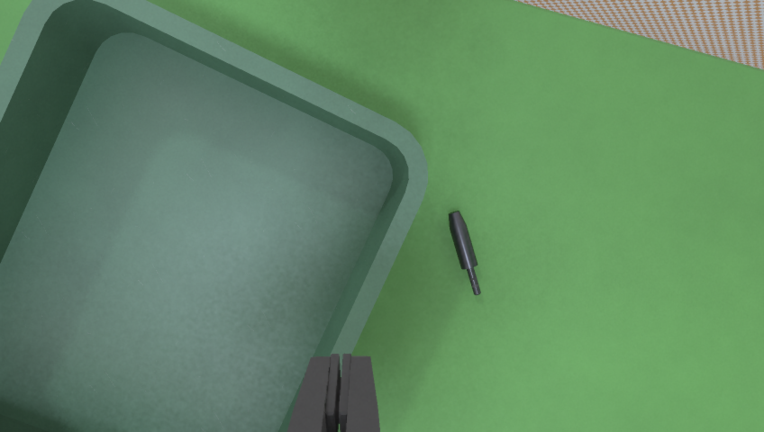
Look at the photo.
Query: From the tips of the fingers, how far is it to the tray at (181, 224) (m)? No need to be exact. Number only.
Result: 0.13
Query: Estimate how much forward motion is left before the fingertips draw even with the plug at (464, 247). (in m) No need to be exact. Number only.
Result: 0.11
Query: Estimate the vertical offset, in the end effector's frame, from the end-effector axis to pixel (416, 151). (in m) No need to be exact. Number only. Count up as positive.
Result: 0.02
Query: From the wrist camera, does pixel (416, 151) show up left or right of the gripper?
Result: right
Query: Which way is the plug at (464, 247) from the fingertips, left or right, and how far (m)? No need to be exact. Number only. Use signs: + is left.
Result: -0.05
